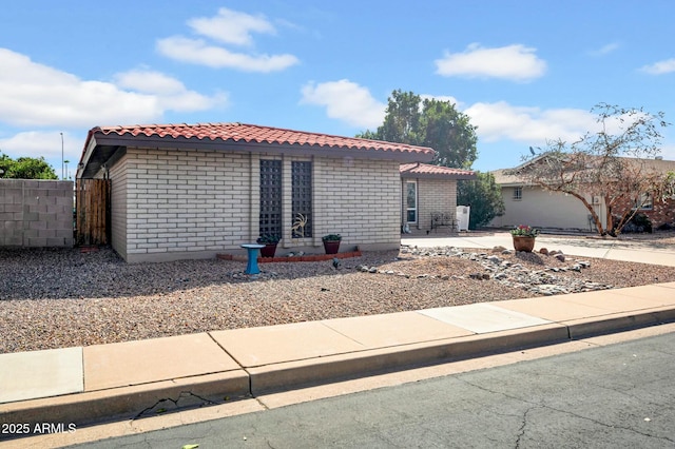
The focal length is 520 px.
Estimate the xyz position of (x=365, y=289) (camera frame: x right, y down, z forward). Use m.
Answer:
(0.47, 1.10, 8.80)

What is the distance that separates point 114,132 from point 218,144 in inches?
80.8

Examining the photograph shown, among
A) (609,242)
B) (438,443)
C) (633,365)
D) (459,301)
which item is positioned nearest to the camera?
(438,443)

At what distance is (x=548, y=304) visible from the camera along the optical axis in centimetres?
809

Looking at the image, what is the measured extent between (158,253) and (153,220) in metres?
0.70

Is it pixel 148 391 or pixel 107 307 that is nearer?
pixel 148 391

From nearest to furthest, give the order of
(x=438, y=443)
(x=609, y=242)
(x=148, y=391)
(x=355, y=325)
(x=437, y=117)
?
1. (x=438, y=443)
2. (x=148, y=391)
3. (x=355, y=325)
4. (x=609, y=242)
5. (x=437, y=117)

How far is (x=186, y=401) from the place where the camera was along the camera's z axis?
14.4ft

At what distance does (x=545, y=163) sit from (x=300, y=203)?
48.0 ft

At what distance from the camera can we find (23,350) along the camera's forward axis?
5.38 meters

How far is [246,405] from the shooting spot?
4.40 m

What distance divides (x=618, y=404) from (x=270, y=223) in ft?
30.0

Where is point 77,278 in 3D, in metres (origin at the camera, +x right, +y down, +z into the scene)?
(-4.60, 0.96, 9.19)

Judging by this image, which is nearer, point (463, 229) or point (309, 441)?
point (309, 441)

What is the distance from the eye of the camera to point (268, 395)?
4.62m

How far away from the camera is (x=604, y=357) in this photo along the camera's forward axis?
5.73m

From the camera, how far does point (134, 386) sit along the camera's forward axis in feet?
14.3

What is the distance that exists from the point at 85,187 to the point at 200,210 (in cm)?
449

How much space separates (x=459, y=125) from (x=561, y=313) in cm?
3670

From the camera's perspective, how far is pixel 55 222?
45.0 ft

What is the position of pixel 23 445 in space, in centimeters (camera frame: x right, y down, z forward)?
(-221, 156, 366)

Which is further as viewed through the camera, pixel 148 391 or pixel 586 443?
pixel 148 391

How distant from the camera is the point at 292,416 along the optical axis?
412cm
